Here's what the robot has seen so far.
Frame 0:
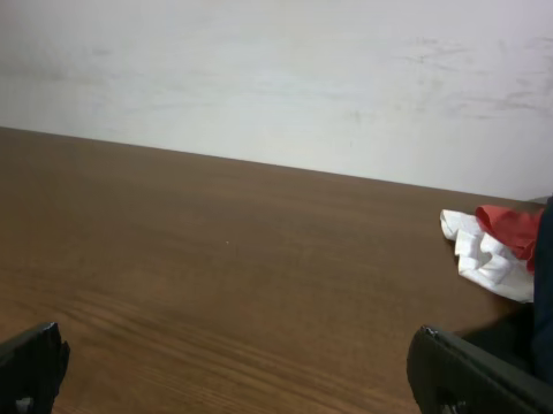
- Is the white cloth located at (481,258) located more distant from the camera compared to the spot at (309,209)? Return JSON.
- {"value": false}
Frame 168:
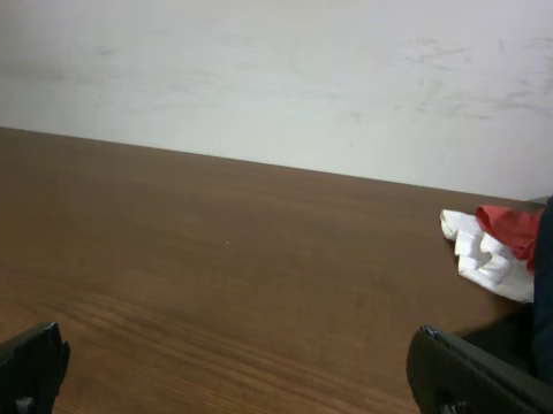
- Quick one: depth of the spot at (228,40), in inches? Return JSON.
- {"value_in": 22.8}
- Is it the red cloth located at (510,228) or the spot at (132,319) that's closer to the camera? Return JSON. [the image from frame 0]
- {"value": "spot at (132,319)"}
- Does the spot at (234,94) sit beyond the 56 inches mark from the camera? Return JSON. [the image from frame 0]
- {"value": false}
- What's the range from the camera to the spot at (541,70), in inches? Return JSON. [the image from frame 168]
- {"value_in": 19.8}
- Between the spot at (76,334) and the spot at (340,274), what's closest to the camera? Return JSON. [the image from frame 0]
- {"value": "spot at (76,334)"}
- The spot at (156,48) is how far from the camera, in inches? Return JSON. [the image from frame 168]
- {"value_in": 24.2}
